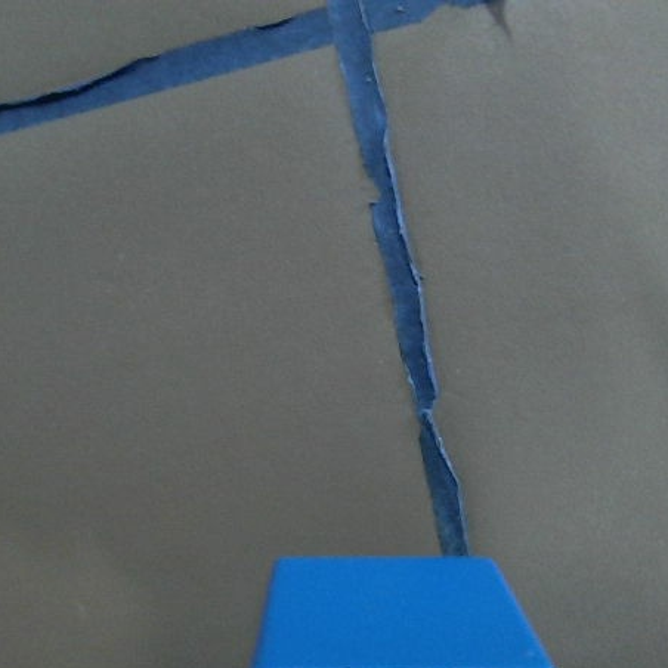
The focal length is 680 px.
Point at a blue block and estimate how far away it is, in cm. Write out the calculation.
Location: (361, 631)
Endpoints: (260, 633), (532, 633)
Size in the image = 532 − 260 = 272 px
True size ≈ 4.2 cm
Depth = focal length × true size ÷ size in the image = 680 × 4.2 ÷ 272 = 10.5 cm
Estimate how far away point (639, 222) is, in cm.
17.4
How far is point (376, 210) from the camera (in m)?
0.182
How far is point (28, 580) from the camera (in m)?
0.200
